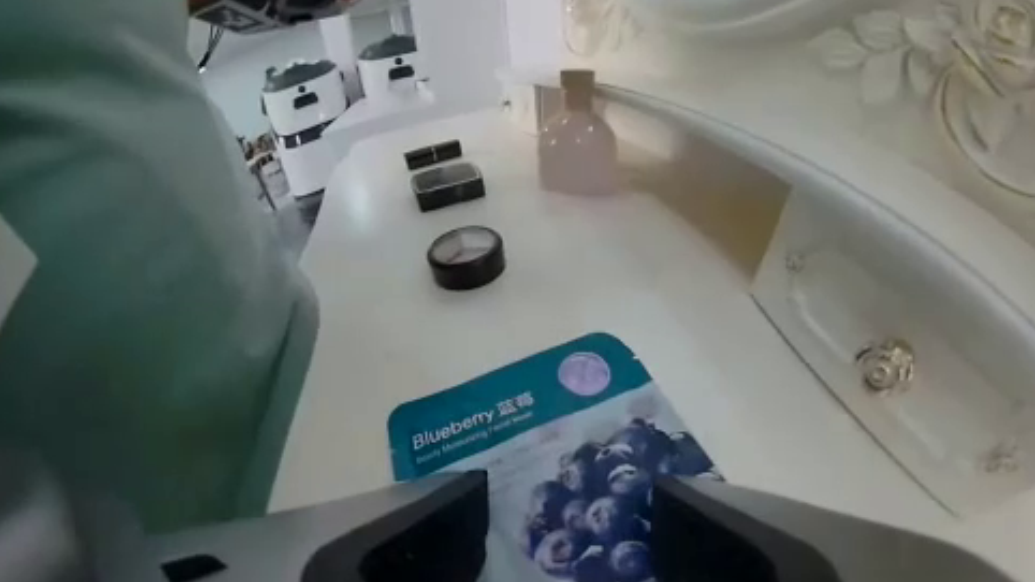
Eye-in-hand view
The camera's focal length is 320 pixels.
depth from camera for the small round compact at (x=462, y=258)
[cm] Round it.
About 19 centimeters

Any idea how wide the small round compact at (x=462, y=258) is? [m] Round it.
About 0.05 meters

